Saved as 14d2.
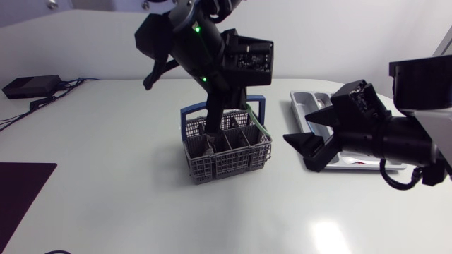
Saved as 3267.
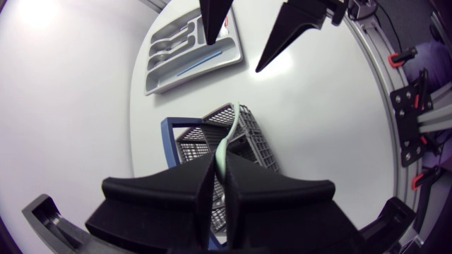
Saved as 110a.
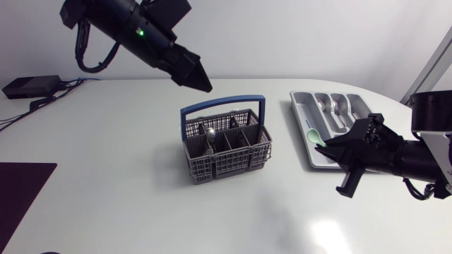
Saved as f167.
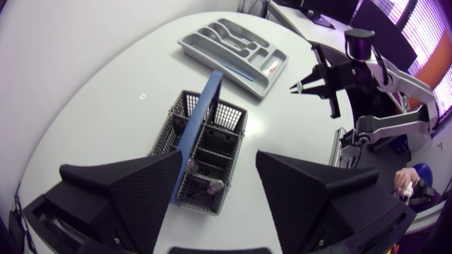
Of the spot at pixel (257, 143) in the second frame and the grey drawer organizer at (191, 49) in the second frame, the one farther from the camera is the grey drawer organizer at (191, 49) in the second frame.
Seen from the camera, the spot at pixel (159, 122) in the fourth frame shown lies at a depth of 42.1 cm.
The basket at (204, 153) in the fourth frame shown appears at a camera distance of 29.7 cm.
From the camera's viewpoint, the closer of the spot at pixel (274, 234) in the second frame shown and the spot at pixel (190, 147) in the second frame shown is the spot at pixel (274, 234) in the second frame shown.
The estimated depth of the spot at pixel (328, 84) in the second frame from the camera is 28.7 cm.
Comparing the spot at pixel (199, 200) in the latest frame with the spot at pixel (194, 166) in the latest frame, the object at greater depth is the spot at pixel (199, 200) in the latest frame.
